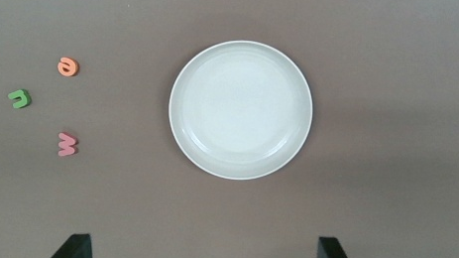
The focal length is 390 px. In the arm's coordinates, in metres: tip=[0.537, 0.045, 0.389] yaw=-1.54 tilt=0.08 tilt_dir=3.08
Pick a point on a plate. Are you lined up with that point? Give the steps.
Plate: at (241, 101)
Where the gripper would land: (225, 93)
Gap right in the image ≈ 0.023 m
Gap up in the image ≈ -0.012 m
Image right, in the arm's axes = (cos(yaw), sin(yaw)) = (cos(-1.54), sin(-1.54)) = (0.031, -1.000)
Image up, in the arm's axes = (-sin(yaw), cos(yaw)) = (1.000, 0.031)
Move = gap right · image right + gap up · image up = 0.023 · (0.031, -1.000) + (-0.012) · (1.000, 0.031) = (-0.011, -0.023) m
Target = tip + move = (0.537, 0.045) + (-0.011, -0.023) = (0.526, 0.022) m
Distance to move = √((-0.011)² + (-0.023)²) = 0.025 m
Lined up (within 0.02 m)? 0.025 ≥ 0.02, so no
